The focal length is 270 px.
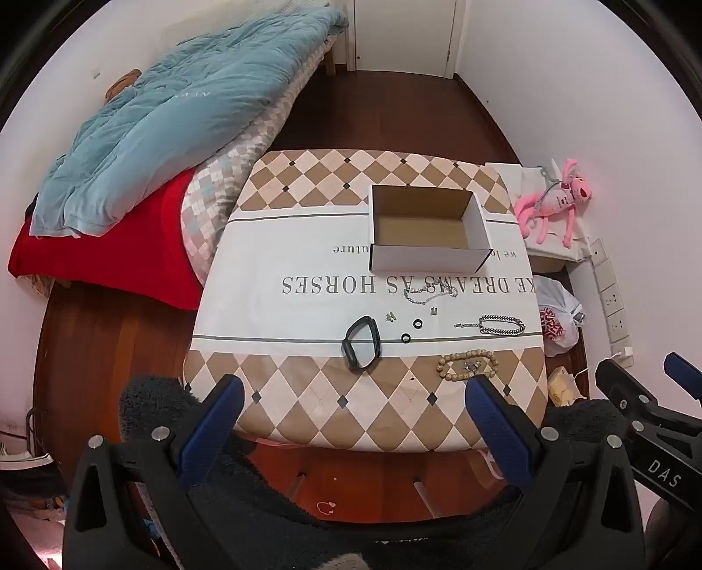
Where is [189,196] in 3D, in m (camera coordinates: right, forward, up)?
(-0.336, 0.453, 0.209)

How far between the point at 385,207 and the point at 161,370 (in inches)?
37.01

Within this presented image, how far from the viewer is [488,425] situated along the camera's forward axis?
0.085m

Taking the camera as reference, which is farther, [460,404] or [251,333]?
[251,333]

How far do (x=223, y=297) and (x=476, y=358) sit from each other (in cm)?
40.5

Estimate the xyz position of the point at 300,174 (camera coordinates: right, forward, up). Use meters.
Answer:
(-0.109, 0.514, 0.258)

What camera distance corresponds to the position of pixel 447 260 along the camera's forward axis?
38.1 cm

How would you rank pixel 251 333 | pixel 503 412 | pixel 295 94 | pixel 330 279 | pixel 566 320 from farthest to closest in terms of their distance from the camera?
pixel 295 94
pixel 566 320
pixel 330 279
pixel 251 333
pixel 503 412

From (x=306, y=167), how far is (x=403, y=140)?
0.989 m

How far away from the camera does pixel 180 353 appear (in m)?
0.818

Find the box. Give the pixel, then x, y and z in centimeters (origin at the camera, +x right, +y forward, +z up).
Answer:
(428, 228), at (13.1, 44.7, 12.1)

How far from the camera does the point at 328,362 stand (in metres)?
0.362

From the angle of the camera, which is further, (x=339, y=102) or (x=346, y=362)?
(x=339, y=102)

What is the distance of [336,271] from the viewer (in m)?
0.419

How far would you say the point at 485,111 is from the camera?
1330 millimetres

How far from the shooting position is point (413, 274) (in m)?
0.415

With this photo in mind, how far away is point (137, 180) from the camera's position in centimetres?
37.0

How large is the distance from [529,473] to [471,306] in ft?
1.194
